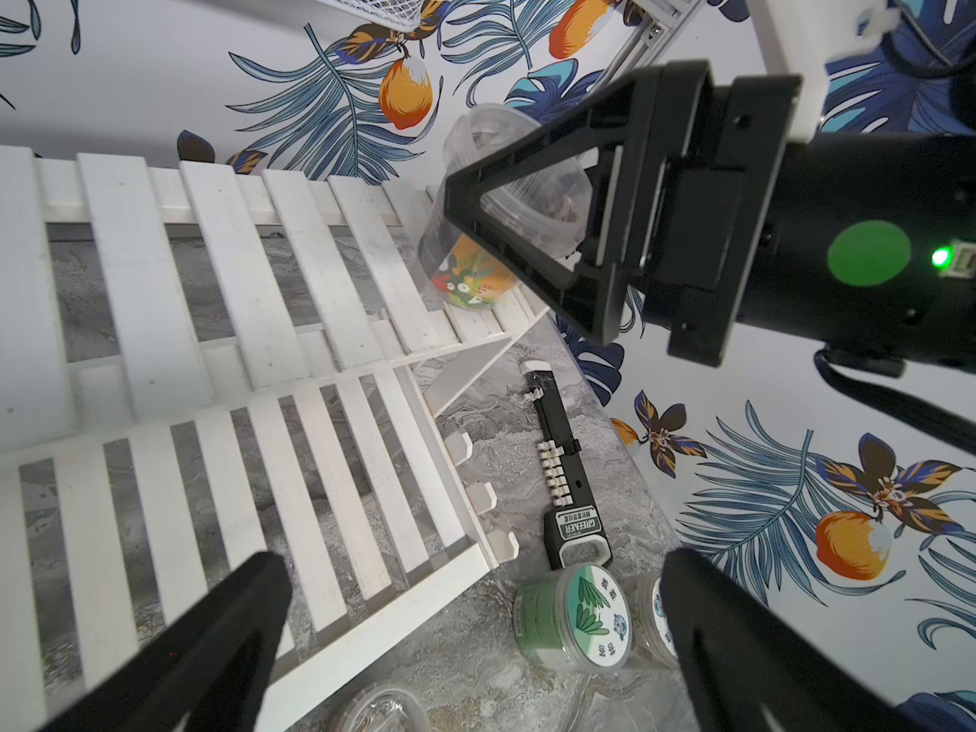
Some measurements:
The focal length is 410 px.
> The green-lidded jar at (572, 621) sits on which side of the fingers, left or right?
It's right for the green-lidded jar at (572, 621).
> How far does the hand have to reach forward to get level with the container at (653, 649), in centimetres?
Approximately 17.9 centimetres.
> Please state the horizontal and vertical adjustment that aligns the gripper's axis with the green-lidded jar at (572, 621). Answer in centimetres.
It's 8.8 centimetres to the right and 29.1 centimetres down in the gripper's frame.
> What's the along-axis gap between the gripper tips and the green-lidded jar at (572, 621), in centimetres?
16.3 centimetres from the fingertips.
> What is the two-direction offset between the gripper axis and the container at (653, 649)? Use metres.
To center the container at (653, 649) on the tool axis, the gripper moves 0.182 metres to the right and 0.363 metres down.
